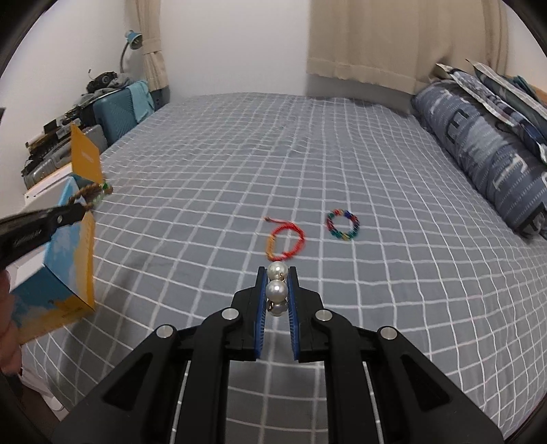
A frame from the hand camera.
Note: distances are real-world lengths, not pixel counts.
| range pixel (x=426, y=210) to pixel (x=381, y=243) | 0.186 m. |
| pixel (x=251, y=106) minus pixel (x=381, y=243) depth | 0.551 m. |
| depth offset pixel (x=159, y=99) relative to pixel (x=337, y=119) | 0.202 m. |
| more distant of pixel (x=314, y=122) / pixel (x=426, y=210) | Pixel (x=314, y=122). |
| depth at pixel (x=206, y=75) | 0.929 m. |
| pixel (x=314, y=122) → pixel (x=159, y=99) length | 0.977 m. |
